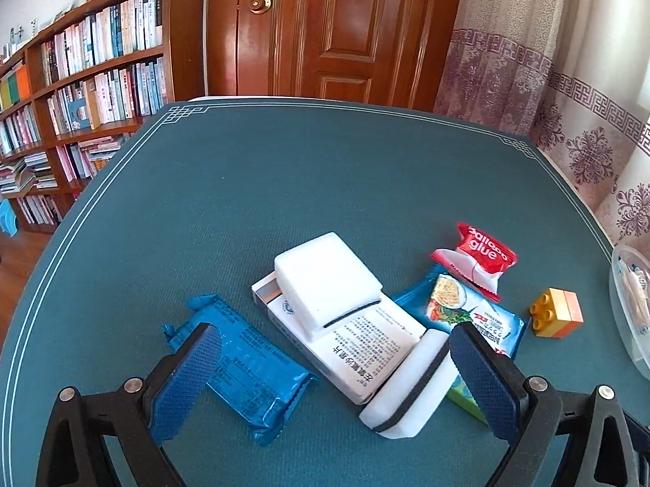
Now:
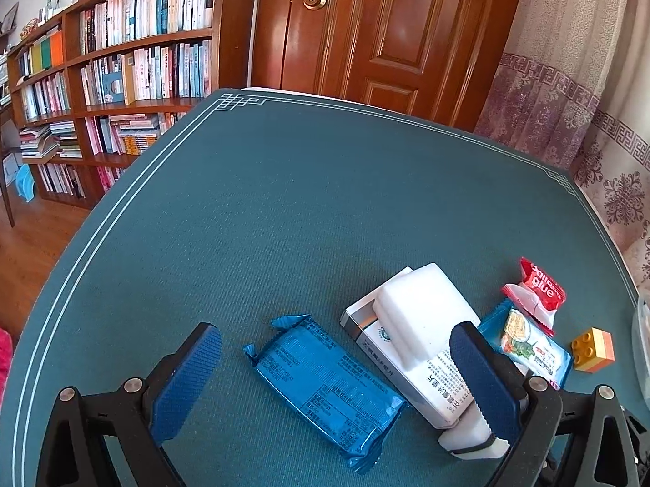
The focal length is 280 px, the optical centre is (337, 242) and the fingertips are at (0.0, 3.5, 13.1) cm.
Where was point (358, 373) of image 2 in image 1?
[259, 344]
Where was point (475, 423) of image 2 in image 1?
[383, 396]
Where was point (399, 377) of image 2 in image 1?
[305, 349]
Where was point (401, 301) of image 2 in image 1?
[290, 272]
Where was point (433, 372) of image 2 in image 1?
[340, 343]
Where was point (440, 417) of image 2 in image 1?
[352, 391]
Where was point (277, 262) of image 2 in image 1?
[202, 252]
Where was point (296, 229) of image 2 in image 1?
[222, 221]
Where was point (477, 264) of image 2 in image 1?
[409, 234]
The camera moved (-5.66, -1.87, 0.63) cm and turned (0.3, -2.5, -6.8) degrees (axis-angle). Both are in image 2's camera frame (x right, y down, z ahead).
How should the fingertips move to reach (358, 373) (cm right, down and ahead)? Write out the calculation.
Match in image 1: (259, 344)
Lens distortion: too large to triangulate
Depth by eye ≈ 14.4 cm
Right of the camera ≈ 1.2 cm
Down from the camera ≈ 7.3 cm
Offset = (right, down, depth) − fingertips = (1.2, 7.3, 14.4) − (0.0, 3.5, 13.1) = (1.2, 3.8, 1.3) cm
Between the fingers? no
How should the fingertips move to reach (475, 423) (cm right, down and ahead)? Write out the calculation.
Match in image 1: (383, 396)
Lens distortion: too large to triangulate
Depth by eye ≈ 11.3 cm
Right of the camera ≈ 7.4 cm
Down from the camera ≈ 9.6 cm
Offset = (right, down, depth) − fingertips = (7.4, 9.6, 11.3) − (0.0, 3.5, 13.1) = (7.4, 6.1, -1.8) cm
Between the fingers? no
